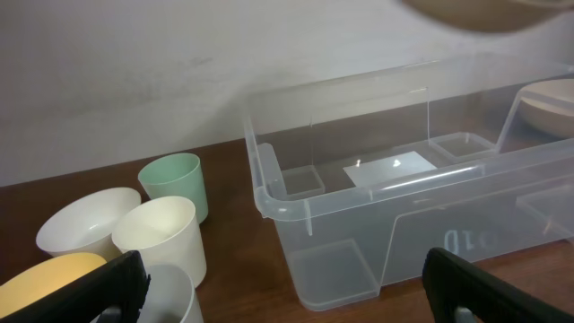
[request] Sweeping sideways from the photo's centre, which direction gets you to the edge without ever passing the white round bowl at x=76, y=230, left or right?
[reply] right
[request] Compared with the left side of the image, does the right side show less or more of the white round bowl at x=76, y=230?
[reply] less
